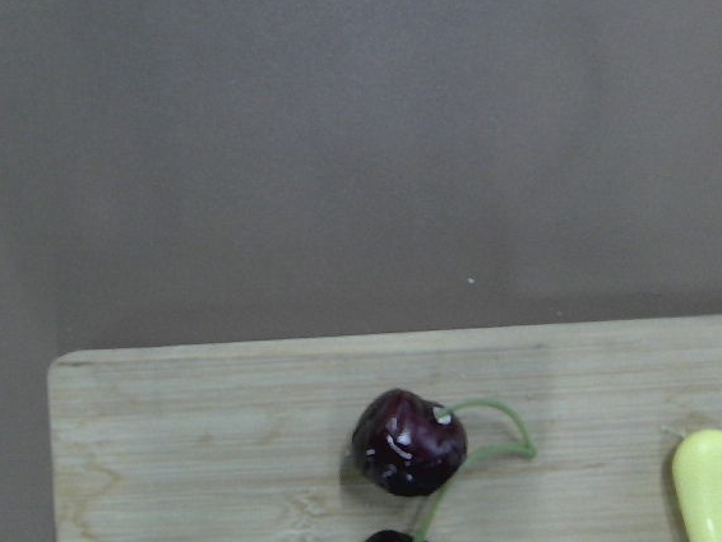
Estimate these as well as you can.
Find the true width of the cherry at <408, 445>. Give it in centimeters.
2.7

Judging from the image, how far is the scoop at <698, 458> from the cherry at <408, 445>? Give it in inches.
3.3

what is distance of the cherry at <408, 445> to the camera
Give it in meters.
0.149

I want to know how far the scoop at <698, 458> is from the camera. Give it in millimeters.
163

